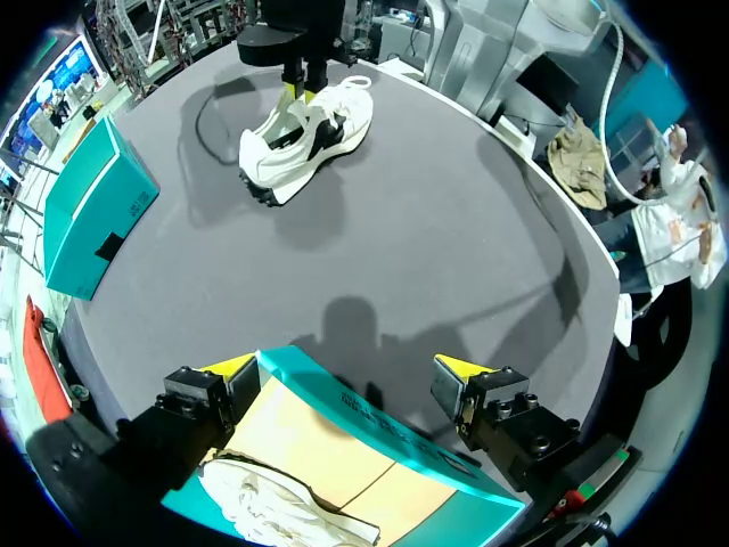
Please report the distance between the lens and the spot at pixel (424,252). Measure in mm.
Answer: It's 348 millimeters away.
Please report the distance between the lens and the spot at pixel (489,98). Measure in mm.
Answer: It's 606 millimeters away.
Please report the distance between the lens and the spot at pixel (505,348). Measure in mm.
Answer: It's 320 millimeters away.
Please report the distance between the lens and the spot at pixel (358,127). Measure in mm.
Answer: It's 356 millimeters away.
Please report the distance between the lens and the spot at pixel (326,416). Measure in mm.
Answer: It's 156 millimeters away.
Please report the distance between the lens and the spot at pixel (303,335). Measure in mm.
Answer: It's 305 millimeters away.
